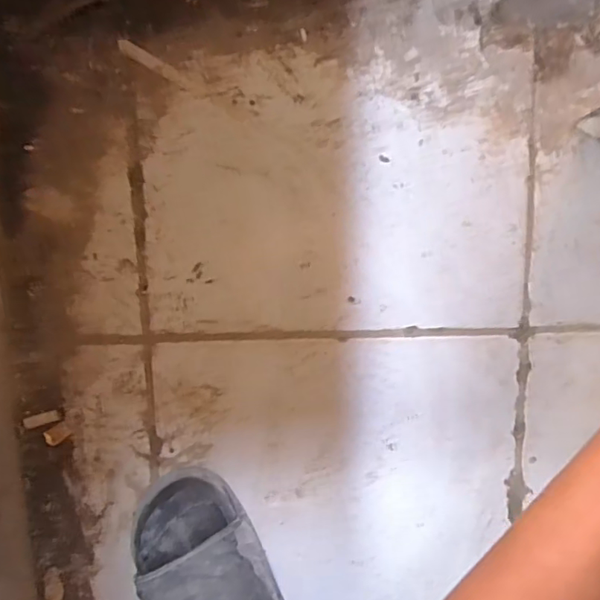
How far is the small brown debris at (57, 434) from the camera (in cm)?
44.1
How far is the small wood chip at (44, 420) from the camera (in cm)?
43.5
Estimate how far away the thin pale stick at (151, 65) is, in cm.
40.0
